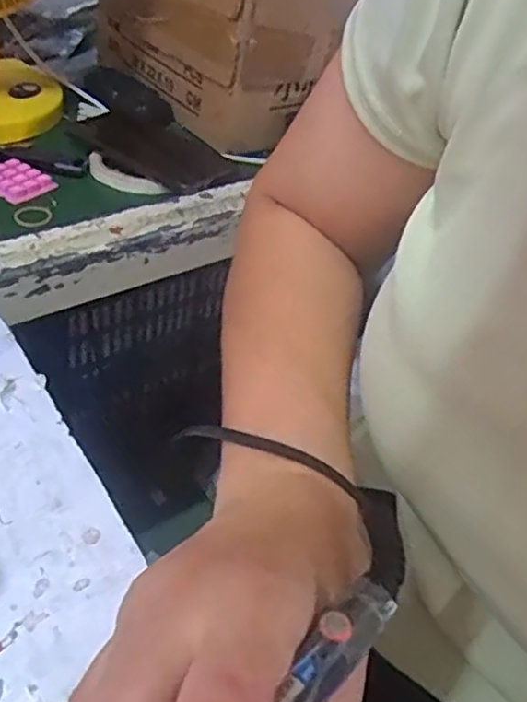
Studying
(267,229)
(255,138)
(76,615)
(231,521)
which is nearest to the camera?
(231,521)

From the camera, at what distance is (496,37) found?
9.61 inches

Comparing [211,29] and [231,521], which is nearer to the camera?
[231,521]

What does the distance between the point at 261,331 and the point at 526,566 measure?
0.515 ft

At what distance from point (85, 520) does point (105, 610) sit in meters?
0.048

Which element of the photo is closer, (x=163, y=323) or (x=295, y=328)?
(x=295, y=328)

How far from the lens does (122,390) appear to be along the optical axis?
43.23 inches

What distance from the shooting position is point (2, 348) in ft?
1.407

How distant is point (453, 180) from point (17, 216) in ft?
1.259

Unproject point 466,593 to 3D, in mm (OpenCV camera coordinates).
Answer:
(87, 105, 321)

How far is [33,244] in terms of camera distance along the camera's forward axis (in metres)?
0.490

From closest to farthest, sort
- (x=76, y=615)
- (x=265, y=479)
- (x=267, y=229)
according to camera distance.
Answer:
(x=265, y=479), (x=76, y=615), (x=267, y=229)

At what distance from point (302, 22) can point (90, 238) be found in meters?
0.297

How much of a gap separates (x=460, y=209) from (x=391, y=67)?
7.2cm

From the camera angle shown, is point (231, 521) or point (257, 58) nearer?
point (231, 521)

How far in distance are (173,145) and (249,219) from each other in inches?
14.81

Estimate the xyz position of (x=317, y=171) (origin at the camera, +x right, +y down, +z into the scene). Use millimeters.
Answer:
(29, -99, 370)

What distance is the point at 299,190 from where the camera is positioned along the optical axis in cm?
38.0

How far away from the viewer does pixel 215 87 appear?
641mm

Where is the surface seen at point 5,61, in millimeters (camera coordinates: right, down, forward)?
(-296, -333, 732)

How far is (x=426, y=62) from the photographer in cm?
27.5

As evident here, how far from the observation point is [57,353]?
0.987 m

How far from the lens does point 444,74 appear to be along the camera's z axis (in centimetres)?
26.7
